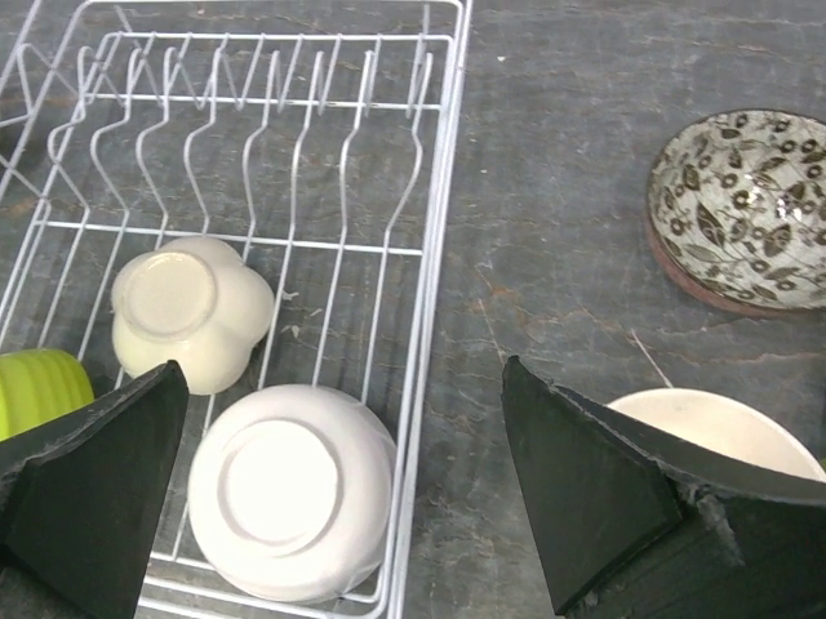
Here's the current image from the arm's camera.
[request] If this photo were printed across a two-page spread, which page would the lime green bowl near (x=14, y=392) be on, right or left?
[reply] Left
[request] If you swept your gaze across the photo from one side edge to the other, which edge, left or right, should you start from to reach the patterned bowl near (x=771, y=194) as late as possible?
[reply] Left
[request] Suppose a sheet of paper hides the photo's right half. Would most of the dish rack near (x=231, y=123) be hidden?
[reply] No
